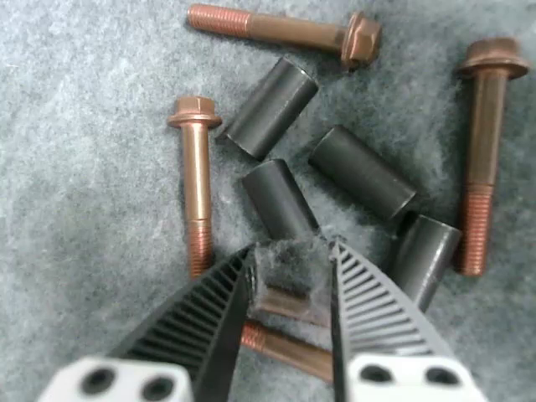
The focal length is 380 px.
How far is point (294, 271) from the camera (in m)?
0.12
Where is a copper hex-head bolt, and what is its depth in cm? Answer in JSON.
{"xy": [356, 41], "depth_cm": 12.5}
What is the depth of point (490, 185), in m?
0.12
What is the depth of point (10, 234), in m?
0.17
